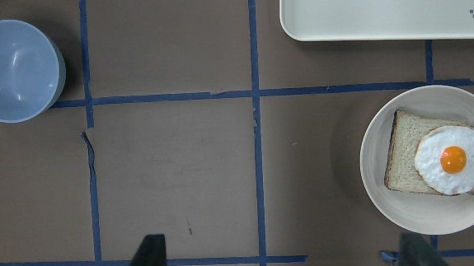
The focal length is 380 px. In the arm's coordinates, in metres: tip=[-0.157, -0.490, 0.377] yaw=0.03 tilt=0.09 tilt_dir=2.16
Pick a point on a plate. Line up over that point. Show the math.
Plate: pixel (427, 214)
Where the gripper would land: (271, 139)
Offset right in the picture: about 0.212 m
Offset up in the picture: about -0.105 m
Picture right, in the arm's axes = (cos(yaw), sin(yaw)) = (cos(0.03), sin(0.03)) = (1.000, 0.030)
Picture up, in the arm's axes = (-sin(yaw), cos(yaw)) = (-0.030, 1.000)
Move = offset right * picture right + offset up * picture up = 0.212 * (1.000, 0.030) + (-0.105) * (-0.030, 1.000) = (0.215, -0.099) m
New position = tip + move = (-0.157, -0.490) + (0.215, -0.099) = (0.058, -0.589) m
Length of the move = sqrt(0.215^2 + (-0.099)^2) = 0.237 m
Lined up before the move (within 0.02 m)? 0.237 >= 0.02, so no
